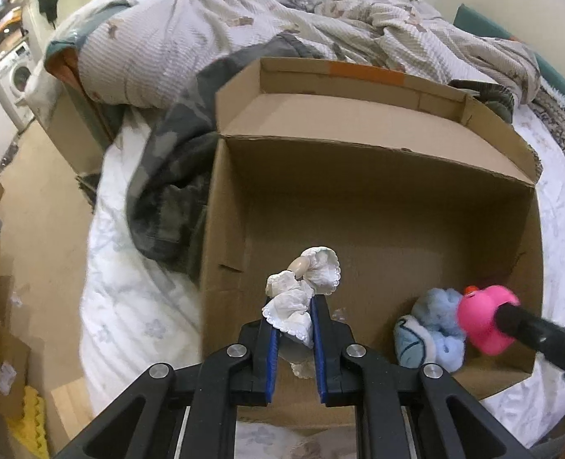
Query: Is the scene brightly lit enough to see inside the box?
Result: Yes, it is well lit
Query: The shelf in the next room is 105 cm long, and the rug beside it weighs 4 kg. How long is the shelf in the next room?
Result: 105 cm
Query: Judging by depth only, is point x=321, y=347 nearer to the viewer than the crumpled patterned duvet at x=256, y=27? True or false?
Result: True.
Query: Let me know the depth of point x=129, y=287. Give it in cm. Digits only.
Result: 24.6
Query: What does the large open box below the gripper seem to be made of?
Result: Brown cardboard
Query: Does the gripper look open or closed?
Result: Nearly closed, on a whitish object
